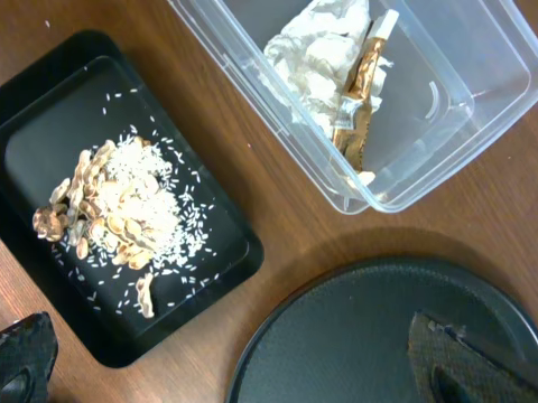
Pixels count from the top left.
the shallow black rectangular tray @ (8, 146) side relative to gripper (left/right): Left
